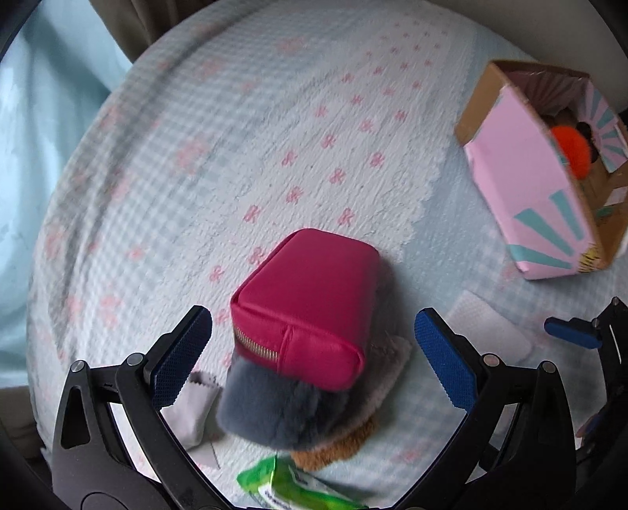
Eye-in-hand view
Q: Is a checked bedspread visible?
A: yes
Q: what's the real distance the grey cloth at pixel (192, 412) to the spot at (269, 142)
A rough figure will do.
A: 26cm
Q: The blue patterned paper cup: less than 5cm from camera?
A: I don't see the blue patterned paper cup anywhere in the frame.
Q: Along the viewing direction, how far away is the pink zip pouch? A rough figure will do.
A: About 10cm.
